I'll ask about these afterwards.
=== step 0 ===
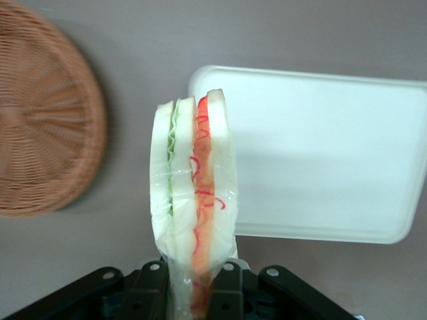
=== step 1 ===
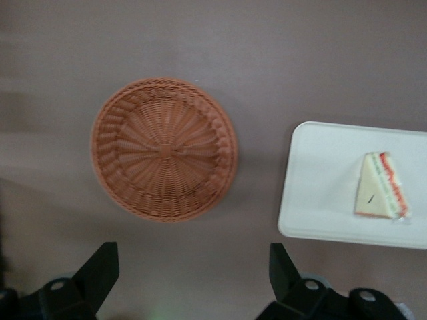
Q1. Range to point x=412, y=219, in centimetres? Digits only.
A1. 58.5

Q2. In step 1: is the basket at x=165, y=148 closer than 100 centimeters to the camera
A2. yep

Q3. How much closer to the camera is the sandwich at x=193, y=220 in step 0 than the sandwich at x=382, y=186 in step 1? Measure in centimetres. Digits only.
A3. 43.8

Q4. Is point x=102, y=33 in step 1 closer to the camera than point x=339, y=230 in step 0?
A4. nope

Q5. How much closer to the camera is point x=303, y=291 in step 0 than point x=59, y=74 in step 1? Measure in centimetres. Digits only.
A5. 43.7

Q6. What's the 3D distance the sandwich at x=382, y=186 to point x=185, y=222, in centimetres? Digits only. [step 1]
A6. 44.4

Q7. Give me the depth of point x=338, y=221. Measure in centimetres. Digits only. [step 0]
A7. 43.7

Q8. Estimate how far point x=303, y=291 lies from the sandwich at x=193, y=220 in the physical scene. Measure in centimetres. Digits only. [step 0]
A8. 5.5

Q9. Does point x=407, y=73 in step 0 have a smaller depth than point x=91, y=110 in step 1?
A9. yep

